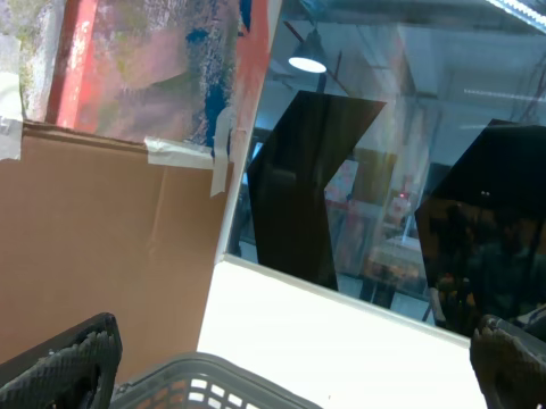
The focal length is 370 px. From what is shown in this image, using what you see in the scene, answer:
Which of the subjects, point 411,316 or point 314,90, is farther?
point 314,90

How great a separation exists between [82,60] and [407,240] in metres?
0.65

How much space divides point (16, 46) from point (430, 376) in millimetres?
832

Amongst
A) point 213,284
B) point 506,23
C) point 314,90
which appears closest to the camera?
point 506,23

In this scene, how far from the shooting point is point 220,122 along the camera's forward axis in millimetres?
801

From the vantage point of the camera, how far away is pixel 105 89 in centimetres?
55.1

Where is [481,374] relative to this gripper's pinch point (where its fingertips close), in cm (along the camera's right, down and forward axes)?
(4.7, 0.8, -0.7)

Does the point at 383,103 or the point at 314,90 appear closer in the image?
the point at 383,103

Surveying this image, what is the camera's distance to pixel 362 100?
0.81 metres

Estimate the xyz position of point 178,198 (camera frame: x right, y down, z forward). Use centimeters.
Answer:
(-18.6, -1.2, 73.8)

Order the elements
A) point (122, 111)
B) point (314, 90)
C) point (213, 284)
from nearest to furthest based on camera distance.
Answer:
1. point (122, 111)
2. point (314, 90)
3. point (213, 284)

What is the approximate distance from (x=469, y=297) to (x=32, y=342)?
2.439ft

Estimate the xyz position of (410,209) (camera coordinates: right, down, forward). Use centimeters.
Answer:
(28.5, 1.1, 75.3)

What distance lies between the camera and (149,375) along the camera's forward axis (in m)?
0.56

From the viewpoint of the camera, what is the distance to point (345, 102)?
824mm

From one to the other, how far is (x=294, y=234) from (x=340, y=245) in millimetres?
116

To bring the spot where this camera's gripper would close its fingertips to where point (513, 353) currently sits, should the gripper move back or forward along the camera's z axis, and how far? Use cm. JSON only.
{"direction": "back", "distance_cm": 2.0}

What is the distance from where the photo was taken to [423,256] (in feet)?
2.42

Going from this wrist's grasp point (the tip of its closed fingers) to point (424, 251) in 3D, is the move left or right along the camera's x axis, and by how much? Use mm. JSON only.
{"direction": "right", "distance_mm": 306}

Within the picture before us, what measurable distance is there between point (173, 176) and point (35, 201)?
25.2cm

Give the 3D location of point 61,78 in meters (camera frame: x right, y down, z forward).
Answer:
(-0.275, -0.164, 0.495)

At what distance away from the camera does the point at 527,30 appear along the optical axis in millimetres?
667

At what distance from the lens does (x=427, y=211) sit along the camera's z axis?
0.74m

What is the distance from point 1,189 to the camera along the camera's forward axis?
18.05 inches

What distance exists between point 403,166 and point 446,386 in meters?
0.44

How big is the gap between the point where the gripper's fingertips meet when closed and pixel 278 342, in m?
0.80

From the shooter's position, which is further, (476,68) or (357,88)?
(357,88)
